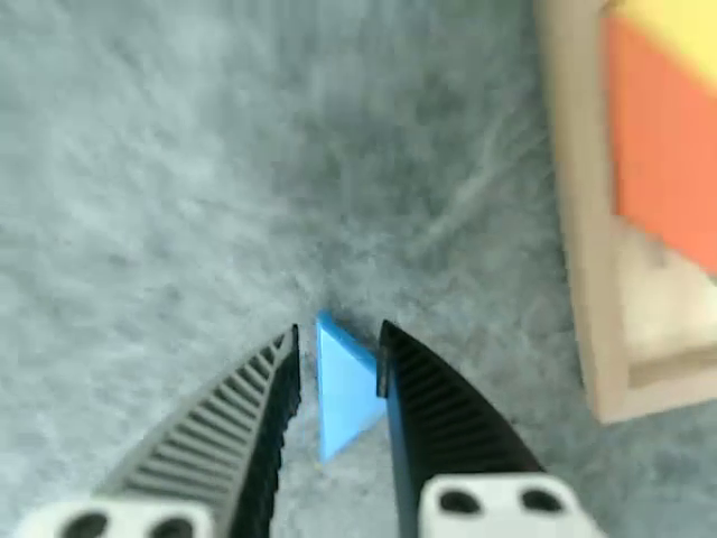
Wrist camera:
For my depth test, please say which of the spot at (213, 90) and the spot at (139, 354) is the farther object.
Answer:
The spot at (139, 354)
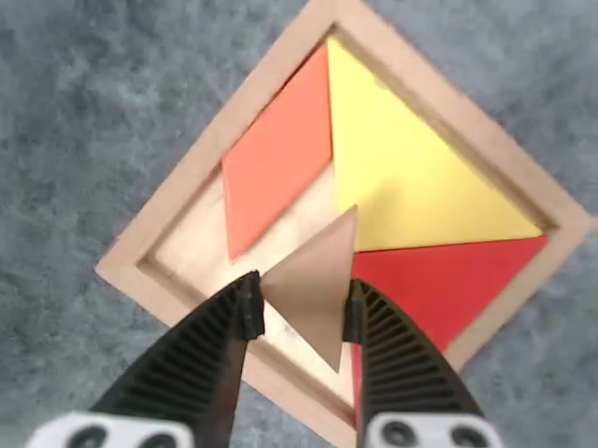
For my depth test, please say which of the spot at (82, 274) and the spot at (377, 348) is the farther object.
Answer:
The spot at (82, 274)
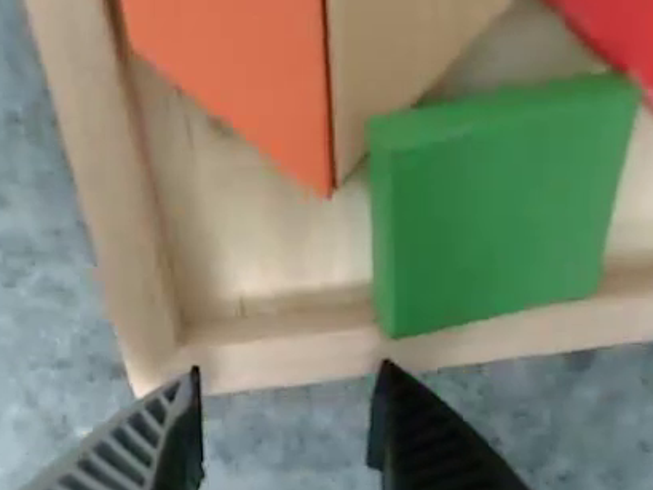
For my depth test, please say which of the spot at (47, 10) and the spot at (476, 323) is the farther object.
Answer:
The spot at (476, 323)
